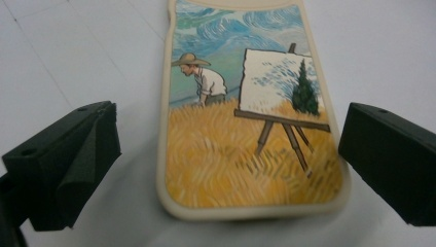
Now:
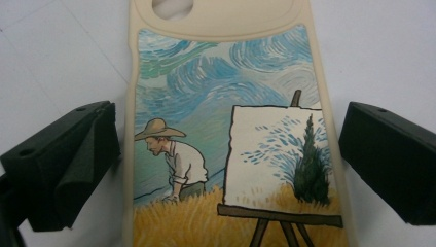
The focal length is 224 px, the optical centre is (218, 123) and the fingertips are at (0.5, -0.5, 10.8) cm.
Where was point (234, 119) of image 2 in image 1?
[246, 56]
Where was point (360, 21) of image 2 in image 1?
[339, 12]
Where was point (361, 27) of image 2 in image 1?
[340, 15]
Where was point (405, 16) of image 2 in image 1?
[373, 12]
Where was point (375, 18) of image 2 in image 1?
[351, 11]
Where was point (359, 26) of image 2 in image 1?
[338, 15]
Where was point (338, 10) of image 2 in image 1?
[322, 4]
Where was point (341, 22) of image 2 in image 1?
[325, 11]
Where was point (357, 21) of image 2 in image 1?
[337, 11]
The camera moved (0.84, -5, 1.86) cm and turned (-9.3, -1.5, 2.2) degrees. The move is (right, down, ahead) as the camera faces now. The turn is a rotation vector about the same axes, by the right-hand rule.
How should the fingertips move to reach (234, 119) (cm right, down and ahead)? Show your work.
Same point in image 1: (246, 56)
Lens distortion: small
Without the rotation = (246, 56) rotated by (9.3, 1.5, -2.2) degrees = (251, 12)
Shift in y = 12 - 119 = -107 px
Pixels from centre = 12 - 123 = -111 px
Depth = (focal length * move down - pixels from centre * move ahead) / shift = (224 * (-5) - (-111) * 1.86) / (-107) = (-1120 - (-206.46)) / (-107) = -913.54 / (-107) = 8.5 cm
Right of the camera = (x - centre x) * depth / focal length = (234 - 218) * 8.5 / 224 = 0.6 cm
Down from the camera = (y - centre y) * depth / focal length = (119 - 123) * 8.5 / 224 = -0.2 cm
Offset = (right, down, depth) - fingertips = (0.6, -0.2, 8.5) - (0.5, -0.5, 10.8) = (0.1, 0.3, -2.3) cm
Is that point where the fingertips would close? yes
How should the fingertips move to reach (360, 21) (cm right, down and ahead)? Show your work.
Same point in image 1: (339, 12)
Lens distortion: small
Without the rotation = (339, 12) rotated by (9.3, 1.5, -2.2) degrees = (354, -45)
Shift in y = -45 - 21 = -66 px
Pixels from centre = -45 - 123 = -168 px
Depth = (focal length * move down - pixels from centre * move ahead) / shift = (224 * (-5) - (-168) * 1.86) / (-66) = (-1120 - (-312.48)) / (-66) = -807.52 / (-66) = 12.2 cm
Right of the camera ~ 7.8 cm
Down from the camera ~ -5.7 cm
Offset = (right, down, depth) - fingertips = (7.8, -5.7, 12.2) - (0.5, -0.5, 10.8) = (7.3, -5.2, 1.4) cm
Is that point where the fingertips would close? no
